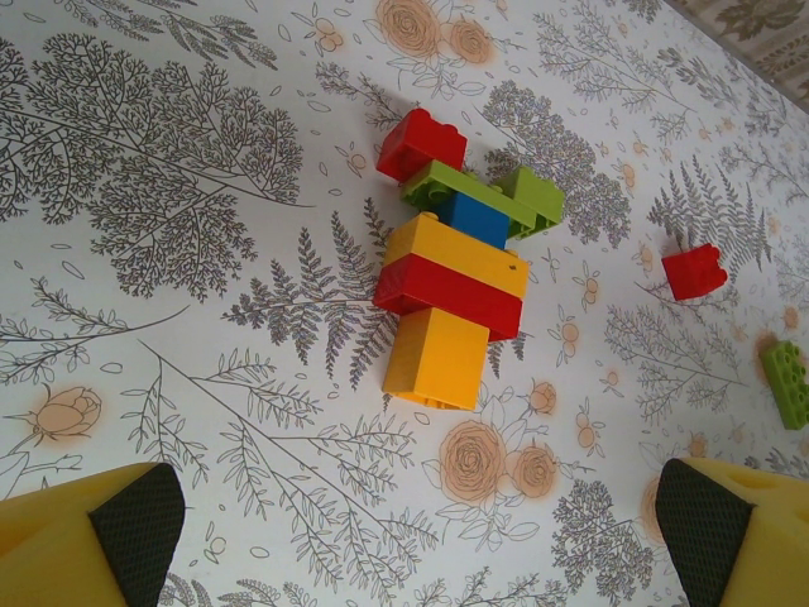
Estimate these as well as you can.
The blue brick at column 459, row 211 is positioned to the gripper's right.
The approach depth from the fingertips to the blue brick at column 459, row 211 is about 15.7 cm.
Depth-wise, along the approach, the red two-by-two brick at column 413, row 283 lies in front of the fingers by 12.6 cm.
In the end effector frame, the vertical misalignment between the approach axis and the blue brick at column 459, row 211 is 1.0 cm up.
